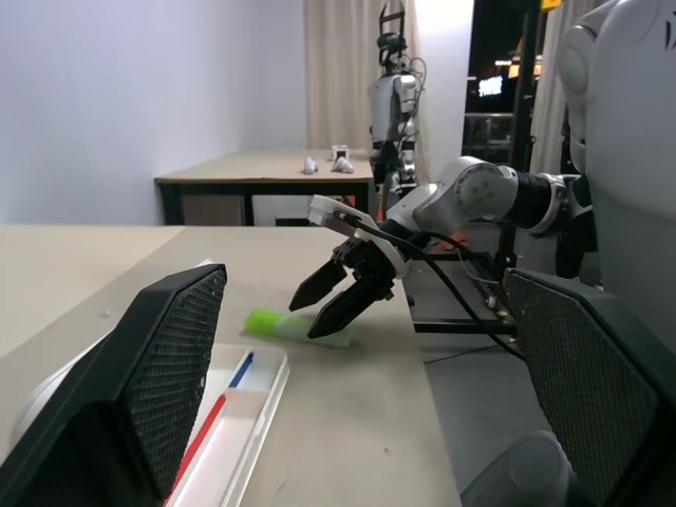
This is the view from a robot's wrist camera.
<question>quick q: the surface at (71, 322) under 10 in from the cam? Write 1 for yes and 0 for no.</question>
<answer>0</answer>
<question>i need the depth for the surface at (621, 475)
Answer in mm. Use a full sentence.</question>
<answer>Along the camera's viewing axis, the surface at (621, 475) is 63 mm out.</answer>
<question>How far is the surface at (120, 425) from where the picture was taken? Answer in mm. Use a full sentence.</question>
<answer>The surface at (120, 425) lies at roughly 58 mm from the camera.</answer>
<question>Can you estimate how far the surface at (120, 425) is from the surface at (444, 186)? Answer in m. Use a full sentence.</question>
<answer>As the crow flies, the surface at (444, 186) to the surface at (120, 425) is 0.381 m.</answer>
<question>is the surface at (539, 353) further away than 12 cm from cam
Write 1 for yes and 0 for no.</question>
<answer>0</answer>
